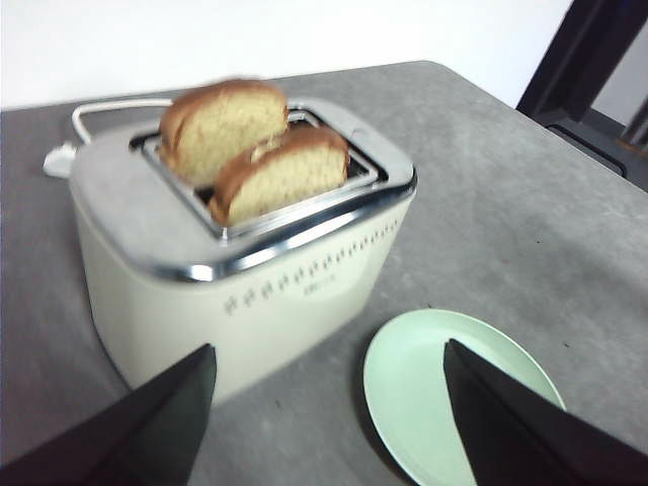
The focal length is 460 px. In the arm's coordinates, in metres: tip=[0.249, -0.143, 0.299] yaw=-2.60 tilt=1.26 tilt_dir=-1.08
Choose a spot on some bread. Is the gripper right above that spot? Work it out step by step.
Bread: at (226, 126)
Where the gripper would land: below the image
Offset right in the image ≈ -0.070 m
Offset up in the image ≈ 0.235 m
Image right, in the arm's axes = (cos(yaw), sin(yaw)) = (cos(-2.60), sin(-2.60)) = (-0.857, -0.516)
Image up, in the arm's axes = (-sin(yaw), cos(yaw)) = (0.516, -0.857)
Move = offset right × image right + offset up × image up = -0.070 × (-0.857, -0.516) + 0.235 × (0.516, -0.857) = (0.181, -0.165) m
New position = tip + move = (0.249, -0.143) + (0.181, -0.165) = (0.430, -0.308) m
Length of the move = √(0.181² + (-0.165)²) = 0.245 m
Lined up (within 0.02 m)? 0.245 ≥ 0.02, so no
